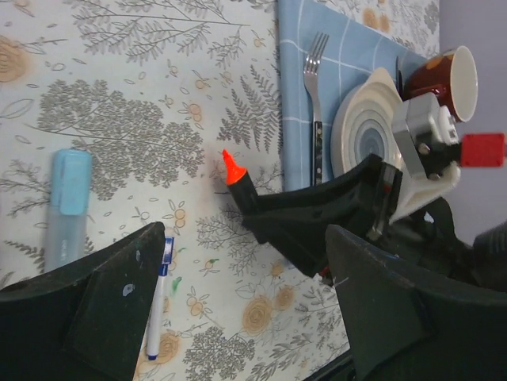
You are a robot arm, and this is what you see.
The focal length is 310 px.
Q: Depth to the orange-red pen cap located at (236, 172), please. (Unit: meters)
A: 0.266 meters
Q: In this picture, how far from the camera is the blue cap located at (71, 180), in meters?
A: 0.208 meters
